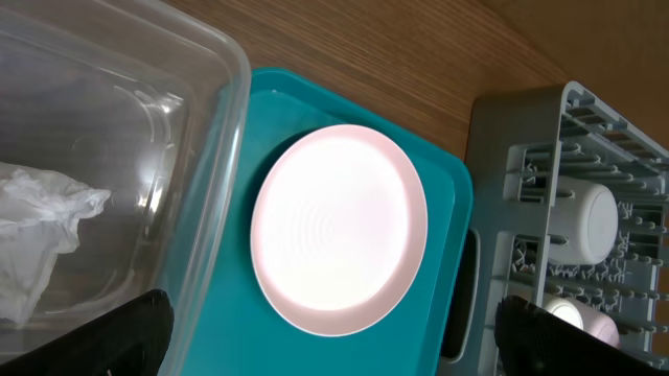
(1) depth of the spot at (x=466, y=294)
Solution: 38.6 cm
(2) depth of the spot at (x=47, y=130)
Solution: 20.9 cm
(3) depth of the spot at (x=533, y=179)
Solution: 35.2 cm
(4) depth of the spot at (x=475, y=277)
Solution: 38.1 cm
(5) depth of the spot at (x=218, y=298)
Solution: 26.7 cm
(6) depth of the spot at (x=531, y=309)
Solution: 8.2 cm
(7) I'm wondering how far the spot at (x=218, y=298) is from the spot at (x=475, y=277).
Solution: 27.4 cm
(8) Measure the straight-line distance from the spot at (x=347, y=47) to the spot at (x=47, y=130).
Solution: 24.4 cm
